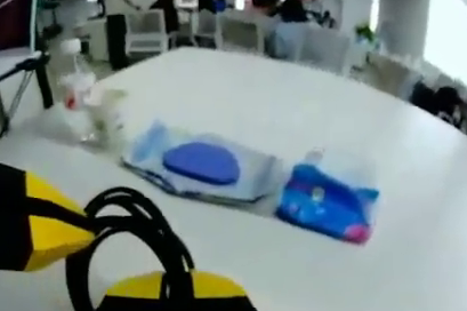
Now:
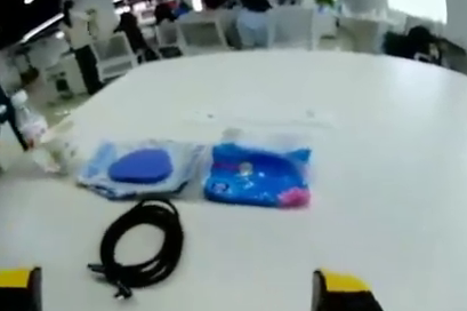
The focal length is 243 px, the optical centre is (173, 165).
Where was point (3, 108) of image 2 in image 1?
[38, 54]
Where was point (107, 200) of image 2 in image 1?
[163, 192]
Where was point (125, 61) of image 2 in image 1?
[155, 39]
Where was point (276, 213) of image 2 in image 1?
[340, 245]
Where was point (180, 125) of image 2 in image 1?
[239, 125]
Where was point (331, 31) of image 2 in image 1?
[360, 64]
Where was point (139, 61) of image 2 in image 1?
[170, 43]
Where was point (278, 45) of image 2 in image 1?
[312, 64]
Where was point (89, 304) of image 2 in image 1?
out of view
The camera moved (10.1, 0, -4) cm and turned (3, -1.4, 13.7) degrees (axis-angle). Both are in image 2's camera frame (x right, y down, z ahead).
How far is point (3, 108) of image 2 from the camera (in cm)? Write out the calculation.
Same point in image 1: (38, 54)
Lens distortion: too large to triangulate
Depth by eye ≈ 51.8 cm
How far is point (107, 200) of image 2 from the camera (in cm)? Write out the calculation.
Same point in image 1: (163, 192)
Lens distortion: small
Corrected for the turn = (163, 192) rotated by (-3, 1.4, -13.7) degrees = (177, 206)
Shift in x = 177 - 107 = 70 px
Pixels from centre = 177 - 173 = 4 px
Depth = (focal length · move right - pixels from centre · move ahead) / shift = (243 · 10.1 - 4 · (-4)) / 70 = (2454.3 - (-16)) / 70 = 2470.3 / 70 = 35.3 cm
